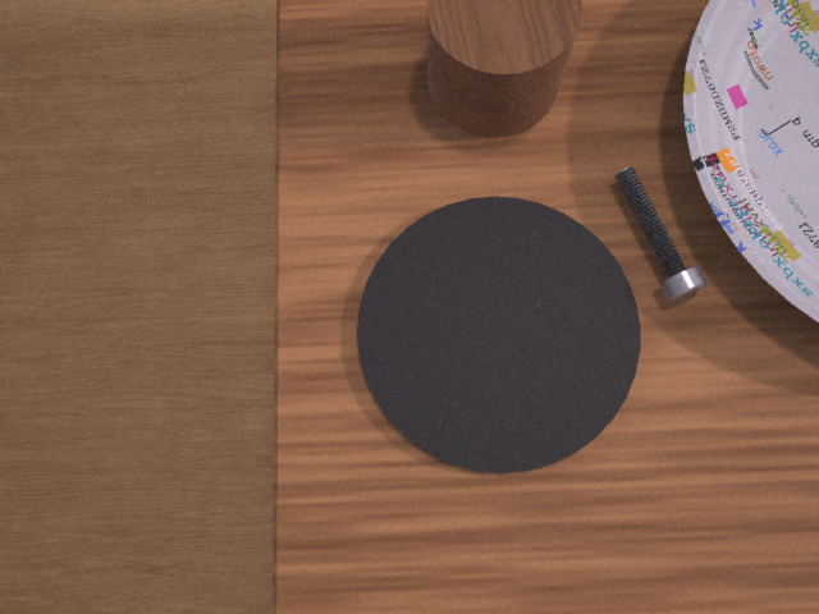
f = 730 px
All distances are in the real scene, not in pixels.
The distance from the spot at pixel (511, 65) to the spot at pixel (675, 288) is 0.096 meters.
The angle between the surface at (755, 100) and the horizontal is 0°.
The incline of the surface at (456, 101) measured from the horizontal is 90°.
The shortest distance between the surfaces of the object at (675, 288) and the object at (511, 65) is 0.037 meters.
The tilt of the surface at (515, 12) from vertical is 90°.
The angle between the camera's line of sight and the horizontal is 76°.
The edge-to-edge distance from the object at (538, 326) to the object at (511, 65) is 0.026 meters.
